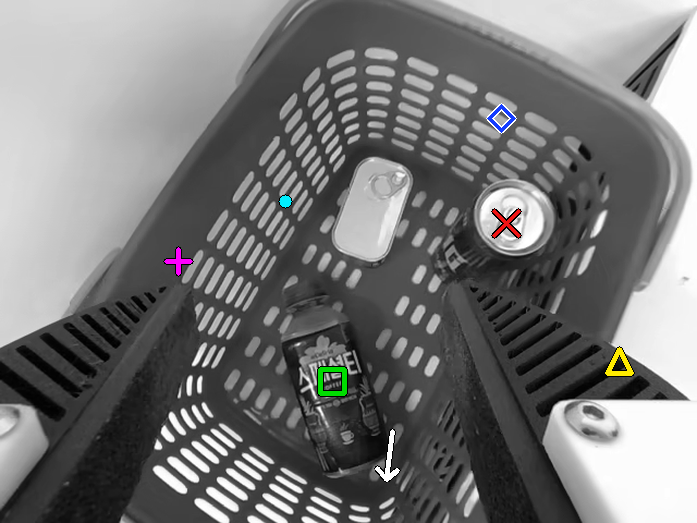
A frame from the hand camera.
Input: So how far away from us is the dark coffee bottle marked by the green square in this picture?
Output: 0.350 meters
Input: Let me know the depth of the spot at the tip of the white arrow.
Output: 0.389 meters
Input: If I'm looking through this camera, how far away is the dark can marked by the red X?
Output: 0.292 meters
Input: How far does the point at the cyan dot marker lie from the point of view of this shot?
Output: 0.381 meters
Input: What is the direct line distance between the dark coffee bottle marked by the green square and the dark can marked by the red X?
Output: 0.185 meters
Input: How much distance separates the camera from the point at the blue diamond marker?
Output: 0.345 meters
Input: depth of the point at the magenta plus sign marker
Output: 0.281 meters
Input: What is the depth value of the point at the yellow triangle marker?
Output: 0.081 meters
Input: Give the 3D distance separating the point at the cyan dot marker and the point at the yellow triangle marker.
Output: 0.326 meters
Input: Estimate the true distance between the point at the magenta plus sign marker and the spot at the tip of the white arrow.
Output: 0.273 meters
